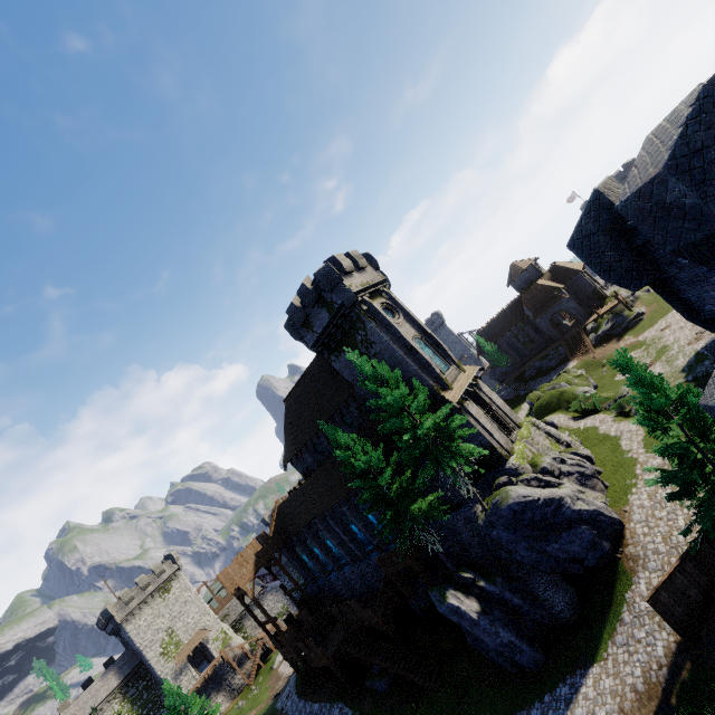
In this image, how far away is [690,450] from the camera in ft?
48.1

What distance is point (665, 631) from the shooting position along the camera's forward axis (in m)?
16.5

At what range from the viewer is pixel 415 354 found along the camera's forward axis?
2792 cm

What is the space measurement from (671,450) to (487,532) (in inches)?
437

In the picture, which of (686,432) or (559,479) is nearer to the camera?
(686,432)

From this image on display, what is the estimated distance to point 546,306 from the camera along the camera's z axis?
55.8 meters

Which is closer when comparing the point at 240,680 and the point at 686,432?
the point at 686,432

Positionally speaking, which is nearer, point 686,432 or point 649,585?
point 686,432

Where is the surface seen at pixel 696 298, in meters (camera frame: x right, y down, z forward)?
(7.00, -1.21, 7.38)

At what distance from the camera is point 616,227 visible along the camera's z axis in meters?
7.62

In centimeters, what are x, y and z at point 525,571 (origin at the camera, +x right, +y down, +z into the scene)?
(1078, 1372, 2292)

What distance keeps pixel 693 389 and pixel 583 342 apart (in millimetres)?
41493

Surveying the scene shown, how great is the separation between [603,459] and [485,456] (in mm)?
8933

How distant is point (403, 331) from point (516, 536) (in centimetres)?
1610

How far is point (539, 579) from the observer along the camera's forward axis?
22.6m

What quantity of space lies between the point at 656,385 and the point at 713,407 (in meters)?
6.72

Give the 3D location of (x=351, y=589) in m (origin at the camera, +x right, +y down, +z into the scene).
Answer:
(-0.62, 23.47, 36.19)

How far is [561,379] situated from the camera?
46.1 m

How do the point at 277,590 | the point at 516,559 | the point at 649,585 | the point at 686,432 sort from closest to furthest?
the point at 686,432 → the point at 649,585 → the point at 516,559 → the point at 277,590

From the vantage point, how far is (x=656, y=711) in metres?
15.1

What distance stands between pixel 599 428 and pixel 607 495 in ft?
29.4

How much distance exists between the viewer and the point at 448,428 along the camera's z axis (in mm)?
20859

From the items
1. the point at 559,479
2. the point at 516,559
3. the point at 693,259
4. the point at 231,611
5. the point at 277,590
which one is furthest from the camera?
the point at 277,590
